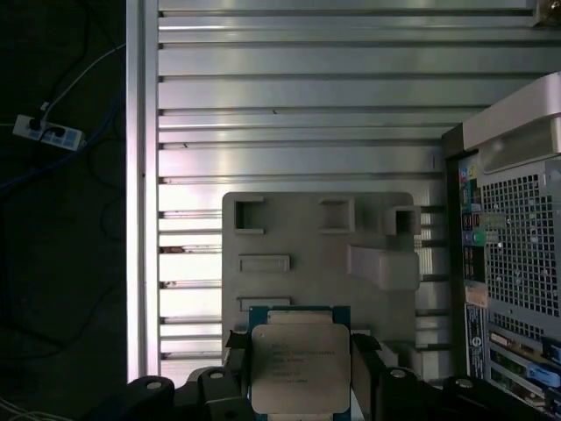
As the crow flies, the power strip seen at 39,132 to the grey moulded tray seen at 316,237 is 46.9 in.
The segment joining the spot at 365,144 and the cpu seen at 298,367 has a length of 12.2 in.
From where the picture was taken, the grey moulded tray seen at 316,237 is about 15.3 in away.
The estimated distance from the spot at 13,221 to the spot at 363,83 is 49.8 in.
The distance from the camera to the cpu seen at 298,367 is 5.9 in.
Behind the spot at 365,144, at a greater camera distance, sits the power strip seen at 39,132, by 29.9 in.
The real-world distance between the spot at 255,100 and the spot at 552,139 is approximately 11.2 in.
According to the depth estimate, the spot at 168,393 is 4.1 in from the camera.
